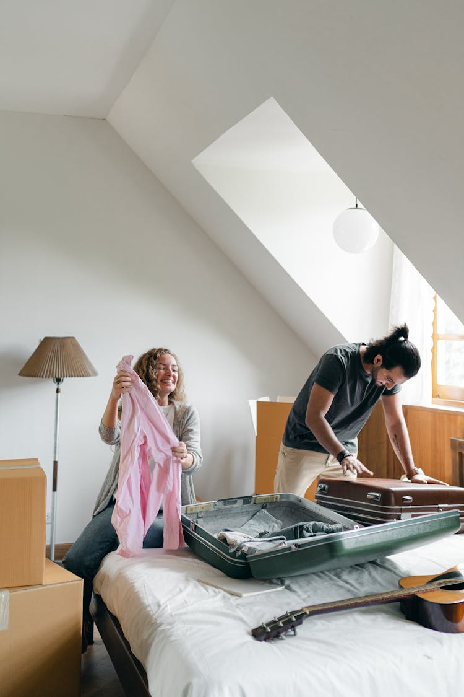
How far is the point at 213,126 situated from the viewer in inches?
120

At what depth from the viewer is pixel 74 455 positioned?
3.87 m

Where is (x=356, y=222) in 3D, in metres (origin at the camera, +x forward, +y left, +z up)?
(3.06, -0.60, 0.61)

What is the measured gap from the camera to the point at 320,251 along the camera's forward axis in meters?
3.71

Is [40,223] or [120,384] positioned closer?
[120,384]

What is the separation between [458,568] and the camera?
5.81ft

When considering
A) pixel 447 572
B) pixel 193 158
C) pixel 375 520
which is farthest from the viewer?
pixel 193 158

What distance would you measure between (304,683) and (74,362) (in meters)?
2.58

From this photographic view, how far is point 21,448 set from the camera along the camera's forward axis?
12.4 feet

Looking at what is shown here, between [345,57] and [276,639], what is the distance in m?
1.66

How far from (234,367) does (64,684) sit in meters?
2.61

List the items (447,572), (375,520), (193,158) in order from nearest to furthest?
(447,572), (375,520), (193,158)

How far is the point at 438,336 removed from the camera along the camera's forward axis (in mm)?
3703

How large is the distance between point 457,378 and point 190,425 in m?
1.70

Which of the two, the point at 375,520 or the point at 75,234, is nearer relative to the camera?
the point at 375,520

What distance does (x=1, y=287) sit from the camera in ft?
12.3

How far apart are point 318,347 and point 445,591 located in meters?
2.81

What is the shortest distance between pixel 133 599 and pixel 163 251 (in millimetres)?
2761

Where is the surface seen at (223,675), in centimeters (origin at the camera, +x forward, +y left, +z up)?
(127, 2, -66)

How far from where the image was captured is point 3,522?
1825mm

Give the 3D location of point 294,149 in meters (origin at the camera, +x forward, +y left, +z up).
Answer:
(3.27, -0.32, 1.03)

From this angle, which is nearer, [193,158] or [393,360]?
[393,360]

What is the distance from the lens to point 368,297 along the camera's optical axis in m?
3.83
